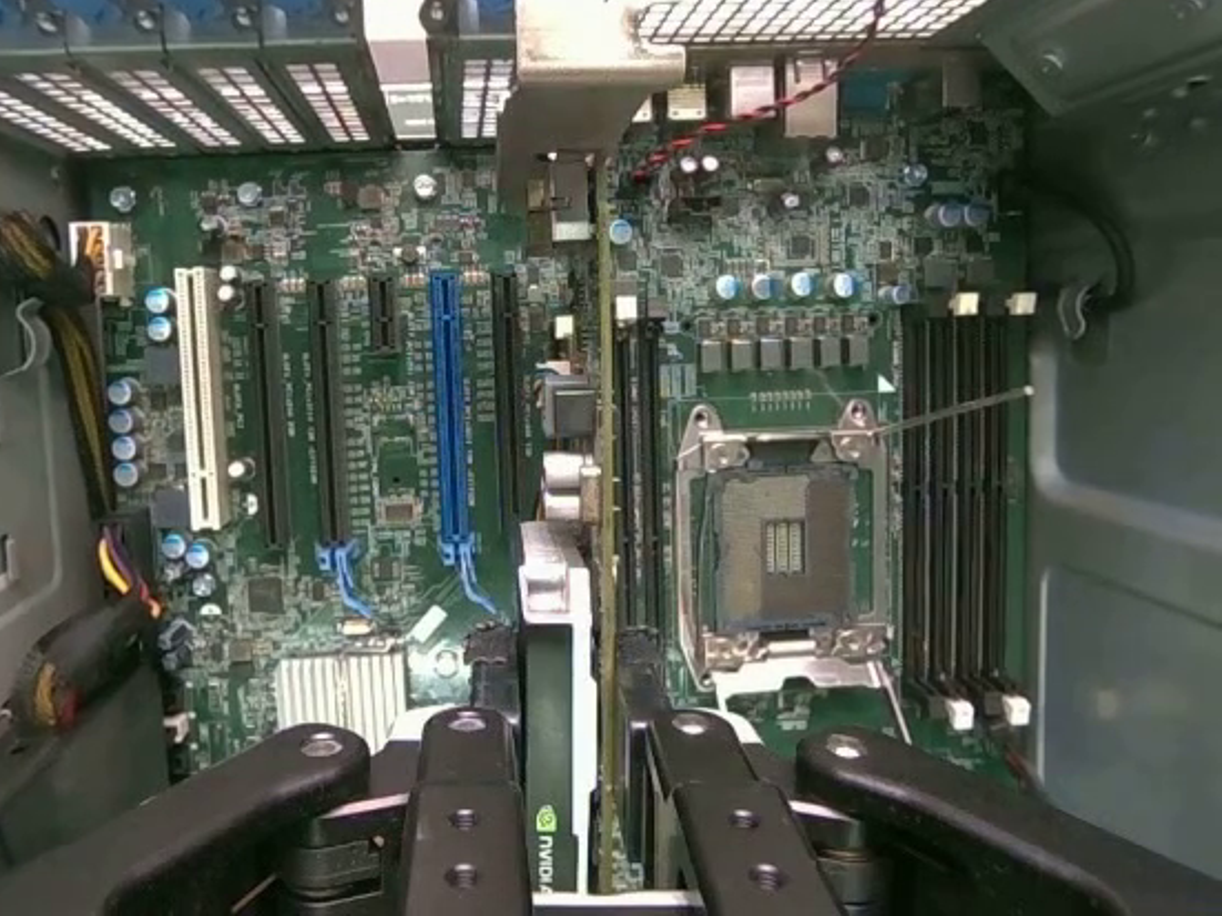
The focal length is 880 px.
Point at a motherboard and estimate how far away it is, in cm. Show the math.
Pixel: (358, 355)
Opposite edges: (119, 486), (1024, 419)
Size in pixels = sqrt((1024 - 119)^2 + (486 - 419)^2) = 907 px
Actual size ≈ 31.6 cm
Depth = focal length * actual size / size in pixels = 880 * 31.6 / 907 = 30.7 cm
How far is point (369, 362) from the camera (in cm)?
29.7
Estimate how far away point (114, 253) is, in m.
0.272
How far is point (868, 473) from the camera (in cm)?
31.0
